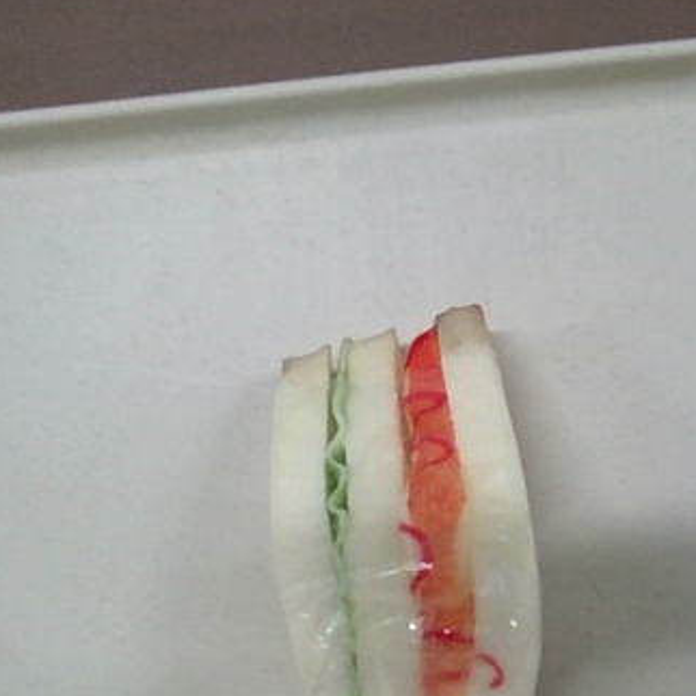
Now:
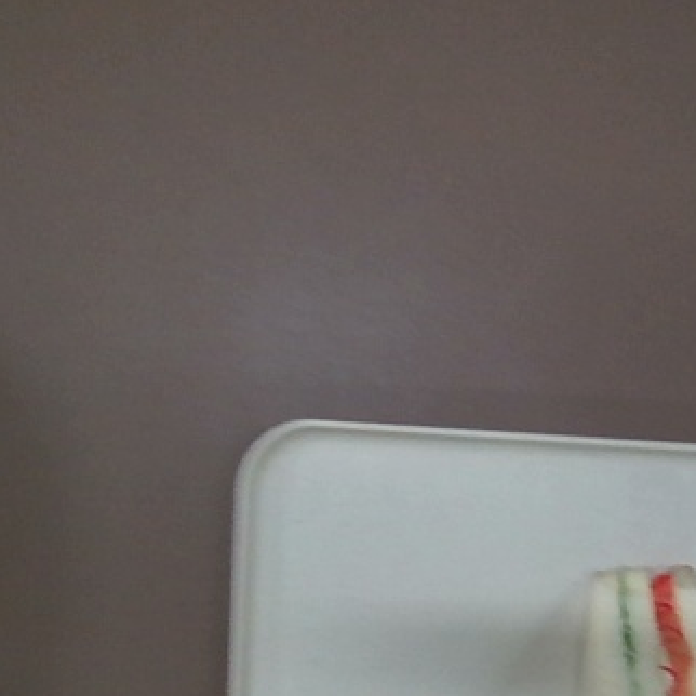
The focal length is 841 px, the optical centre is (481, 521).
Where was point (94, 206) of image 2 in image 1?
out of view
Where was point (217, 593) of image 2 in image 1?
out of view
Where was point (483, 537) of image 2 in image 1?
[91, 336]
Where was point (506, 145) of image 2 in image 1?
out of view
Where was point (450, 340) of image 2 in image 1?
out of view
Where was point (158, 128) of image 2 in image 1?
out of view
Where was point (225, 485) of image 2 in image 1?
out of view
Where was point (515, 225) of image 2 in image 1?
out of view
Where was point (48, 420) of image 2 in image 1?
out of view
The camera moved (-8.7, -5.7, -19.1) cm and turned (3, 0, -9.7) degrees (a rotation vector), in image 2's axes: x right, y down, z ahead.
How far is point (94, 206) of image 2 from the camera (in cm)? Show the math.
Same point in image 1: out of view, so can't triangulate
Depth ≈ 38.6 cm
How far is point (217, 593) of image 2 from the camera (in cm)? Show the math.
Same point in image 1: out of view, so can't triangulate
Depth ≈ 39.8 cm
